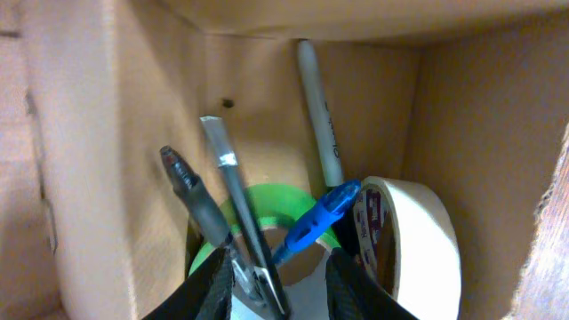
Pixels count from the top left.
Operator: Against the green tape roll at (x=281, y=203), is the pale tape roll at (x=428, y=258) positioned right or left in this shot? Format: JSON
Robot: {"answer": "right"}
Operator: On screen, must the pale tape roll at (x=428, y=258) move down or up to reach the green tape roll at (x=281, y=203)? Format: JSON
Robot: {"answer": "up"}
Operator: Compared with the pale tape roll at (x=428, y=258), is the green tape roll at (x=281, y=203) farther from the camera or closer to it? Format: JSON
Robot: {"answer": "farther"}
